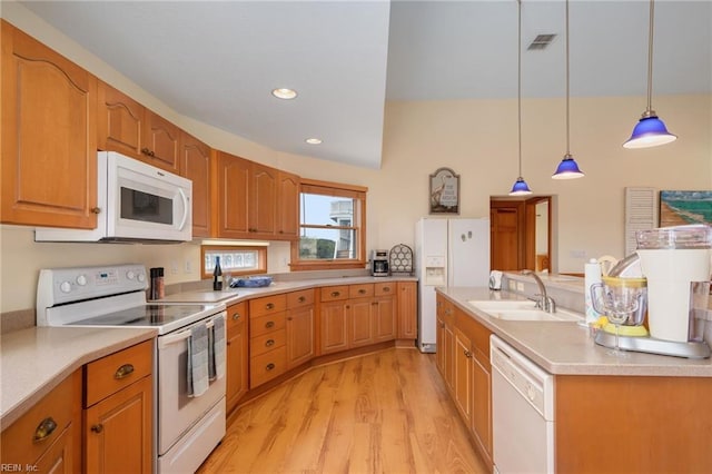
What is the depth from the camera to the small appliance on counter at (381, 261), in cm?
431.6
